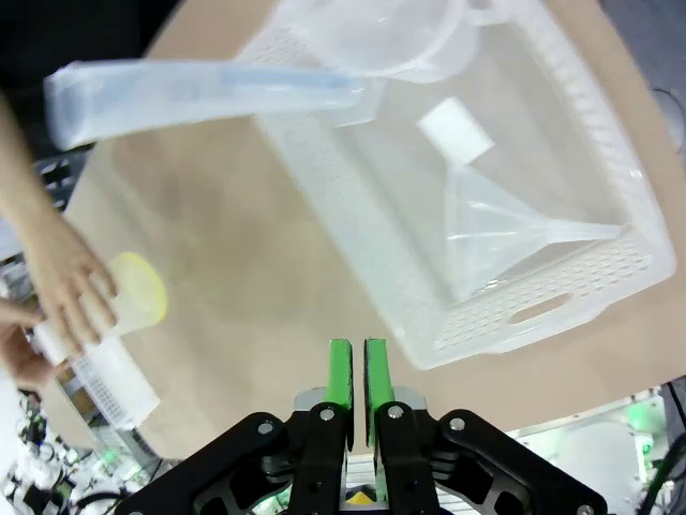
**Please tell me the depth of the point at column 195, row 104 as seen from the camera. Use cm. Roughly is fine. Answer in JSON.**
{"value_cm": 16}

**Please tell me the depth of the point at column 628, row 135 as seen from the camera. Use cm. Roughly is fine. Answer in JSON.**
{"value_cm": 23}

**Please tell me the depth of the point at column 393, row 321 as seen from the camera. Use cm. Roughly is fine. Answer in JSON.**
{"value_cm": 30}

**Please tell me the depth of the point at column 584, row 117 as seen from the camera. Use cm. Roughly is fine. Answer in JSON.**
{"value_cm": 24}

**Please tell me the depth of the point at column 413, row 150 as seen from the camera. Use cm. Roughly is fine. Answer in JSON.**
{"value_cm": 32}

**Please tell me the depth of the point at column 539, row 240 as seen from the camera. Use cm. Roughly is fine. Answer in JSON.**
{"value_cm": 30}

